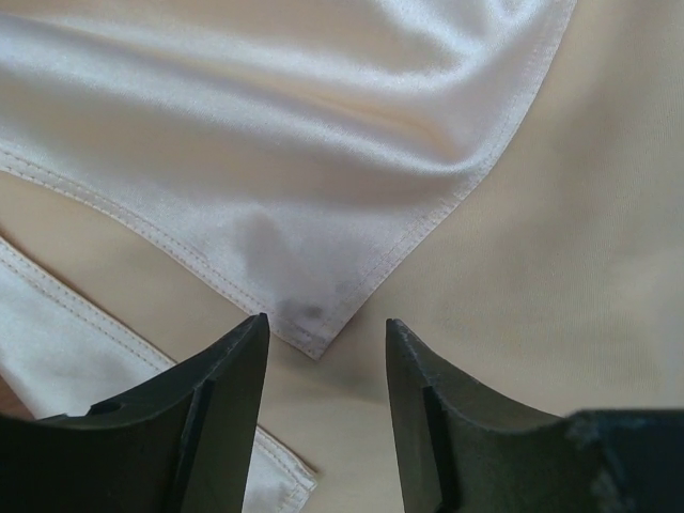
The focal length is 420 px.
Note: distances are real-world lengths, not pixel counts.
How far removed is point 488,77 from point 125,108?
0.140 meters

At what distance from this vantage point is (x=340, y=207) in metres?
0.167

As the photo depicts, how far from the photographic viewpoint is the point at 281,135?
16.2 centimetres

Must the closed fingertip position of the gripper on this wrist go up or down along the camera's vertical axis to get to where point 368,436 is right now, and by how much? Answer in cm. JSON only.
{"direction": "down", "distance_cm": 5.4}

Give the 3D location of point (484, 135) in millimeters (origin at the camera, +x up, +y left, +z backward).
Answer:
(49, -53, -162)

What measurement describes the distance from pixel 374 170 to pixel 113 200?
10.5 centimetres

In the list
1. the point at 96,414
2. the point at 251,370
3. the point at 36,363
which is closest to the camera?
the point at 96,414

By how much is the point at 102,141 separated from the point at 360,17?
0.111 m

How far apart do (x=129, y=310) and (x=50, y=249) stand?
40mm

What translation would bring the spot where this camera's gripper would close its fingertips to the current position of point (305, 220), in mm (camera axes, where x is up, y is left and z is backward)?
(40, 9, -19)

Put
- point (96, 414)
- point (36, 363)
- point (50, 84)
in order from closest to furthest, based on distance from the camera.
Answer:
point (96, 414) < point (50, 84) < point (36, 363)

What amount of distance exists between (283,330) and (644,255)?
0.505 ft

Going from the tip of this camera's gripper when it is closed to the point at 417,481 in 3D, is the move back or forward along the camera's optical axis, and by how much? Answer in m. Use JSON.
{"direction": "back", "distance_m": 0.061}

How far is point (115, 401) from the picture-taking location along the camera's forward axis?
0.076 meters

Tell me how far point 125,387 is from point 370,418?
108 millimetres

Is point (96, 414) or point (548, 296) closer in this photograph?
point (96, 414)

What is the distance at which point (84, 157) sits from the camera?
0.533 feet

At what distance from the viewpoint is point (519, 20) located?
0.507ft

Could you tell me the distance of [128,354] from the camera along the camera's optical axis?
0.582 feet

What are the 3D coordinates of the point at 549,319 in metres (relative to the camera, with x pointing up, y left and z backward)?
(-0.025, -0.085, -0.176)

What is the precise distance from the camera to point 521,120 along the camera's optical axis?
16.1 centimetres

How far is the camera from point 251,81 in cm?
15.8

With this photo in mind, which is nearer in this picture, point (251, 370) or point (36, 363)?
point (251, 370)

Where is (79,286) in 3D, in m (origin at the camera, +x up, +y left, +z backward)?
(-0.011, 0.113, -0.172)

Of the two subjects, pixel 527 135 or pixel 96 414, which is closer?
pixel 96 414

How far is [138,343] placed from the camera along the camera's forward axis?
0.579 ft

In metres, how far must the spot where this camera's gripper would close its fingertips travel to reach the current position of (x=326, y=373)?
0.040
